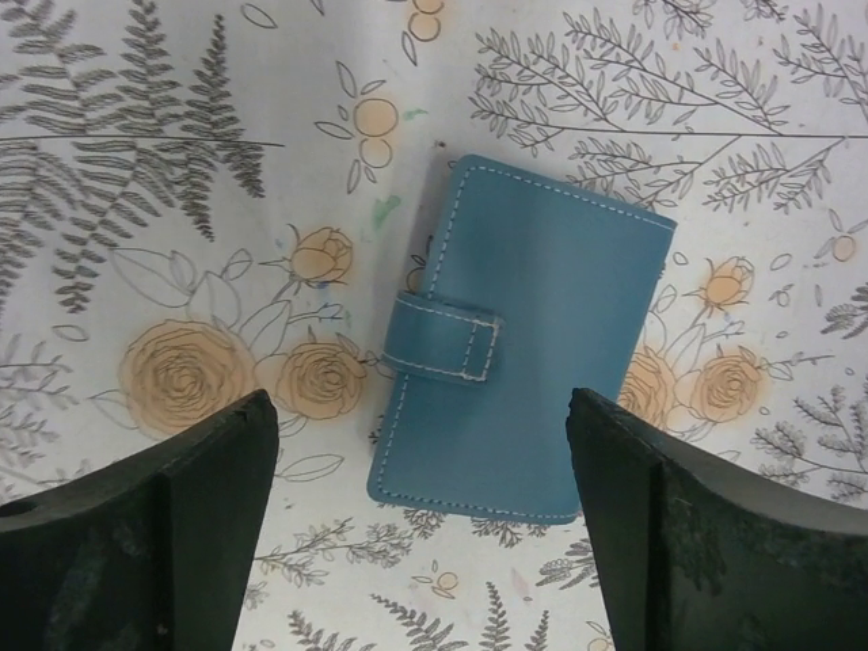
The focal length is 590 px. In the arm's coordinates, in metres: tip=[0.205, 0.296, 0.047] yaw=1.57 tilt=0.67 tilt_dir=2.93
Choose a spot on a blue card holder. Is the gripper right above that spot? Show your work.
Blue card holder: at (516, 341)
Going straight down, the gripper lands at: (409, 374)
Error right in the picture ≈ 0.034 m
Error up in the picture ≈ 0.007 m
Picture right, in the arm's axes = (cos(yaw), sin(yaw)) = (cos(1.57), sin(1.57)) = (0.001, 1.000)
Picture up, in the arm's axes = (-sin(yaw), cos(yaw)) = (-1.000, 0.001)
Move = error right · picture right + error up · picture up = 0.034 · (0.001, 1.000) + 0.007 · (-1.000, 0.001) = (-0.007, 0.034) m
New position = tip + move = (0.205, 0.296) + (-0.007, 0.034) = (0.198, 0.330) m
Distance to move = √((-0.007)² + 0.034²) = 0.035 m
Lined up (within 0.02 m)? 0.035 ≥ 0.02, so no
